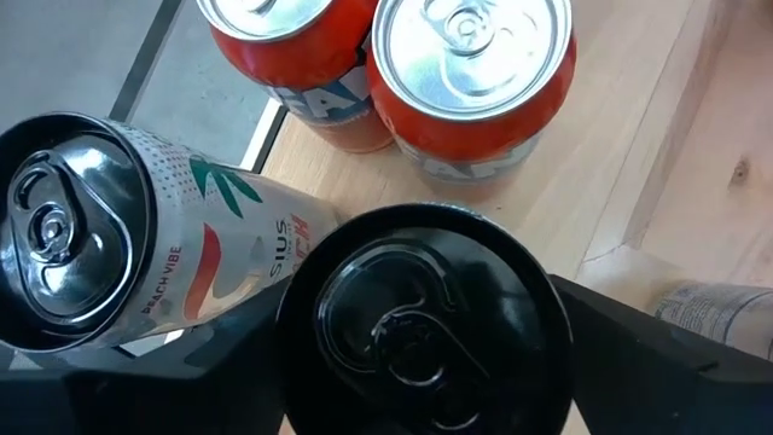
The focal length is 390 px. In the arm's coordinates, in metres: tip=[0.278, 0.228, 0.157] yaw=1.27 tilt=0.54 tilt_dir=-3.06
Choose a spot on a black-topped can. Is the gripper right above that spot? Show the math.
Black-topped can: pixel (422, 320)
Where the gripper would land: (426, 289)
Error right in the image ≈ 0.003 m
Error up in the image ≈ -0.006 m
Image right, in the arm's axes = (cos(yaw), sin(yaw)) = (cos(1.27), sin(1.27)) = (0.296, 0.955)
Image up, in the arm's axes = (-sin(yaw), cos(yaw)) = (-0.955, 0.296)
Move = error right · image right + error up · image up = 0.003 · (0.296, 0.955) + (-0.006) · (-0.955, 0.296) = (0.007, 0.001) m
Target = tip + move = (0.278, 0.228) + (0.007, 0.001) = (0.285, 0.229) m
Distance to move = √(0.007² + 0.001²) = 0.007 m
Lined up (within 0.02 m)? 0.007 < 0.02, so yes
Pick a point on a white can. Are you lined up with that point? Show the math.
White can: pixel (83, 242)
Where the gripper would land: (426, 289)
Error right in the image ≈ -0.070 m
Error up in the image ≈ 0.011 m
Image right, in the arm's axes = (cos(yaw), sin(yaw)) = (cos(1.27), sin(1.27)) = (0.296, 0.955)
Image up, in the arm's axes = (-sin(yaw), cos(yaw)) = (-0.955, 0.296)
Move = error right · image right + error up · image up = -0.070 · (0.296, 0.955) + 0.011 · (-0.955, 0.296) = (-0.031, -0.064) m
Target = tip + move = (0.278, 0.228) + (-0.031, -0.064) = (0.247, 0.164) m
Distance to move = √((-0.031)² + (-0.064)²) = 0.071 m
Lined up (within 0.02 m)? 0.071 ≥ 0.02, so no
